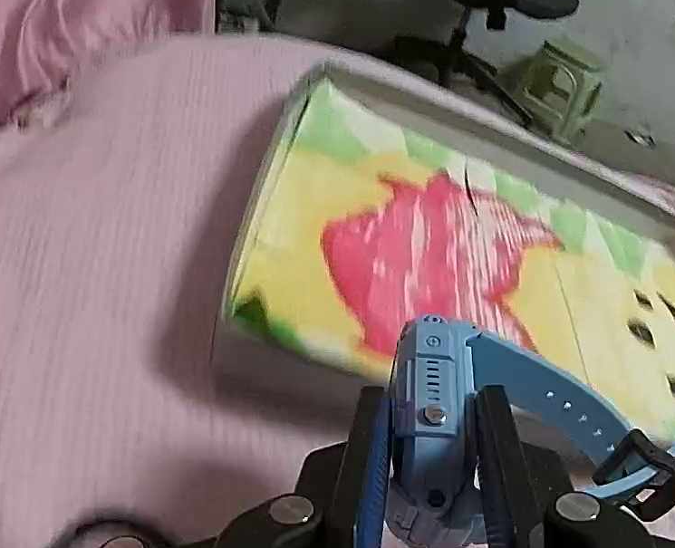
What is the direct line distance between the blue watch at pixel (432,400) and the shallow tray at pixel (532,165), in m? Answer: My estimate is 0.334 m.
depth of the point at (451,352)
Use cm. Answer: It's 12.6 cm away.
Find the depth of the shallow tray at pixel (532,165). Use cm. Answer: The shallow tray at pixel (532,165) sits about 40.3 cm away.
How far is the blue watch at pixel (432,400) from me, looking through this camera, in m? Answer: 0.115 m, roughly.
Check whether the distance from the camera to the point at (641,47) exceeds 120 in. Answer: no
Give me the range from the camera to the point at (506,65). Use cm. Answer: Roughly 196.1 cm from the viewpoint.
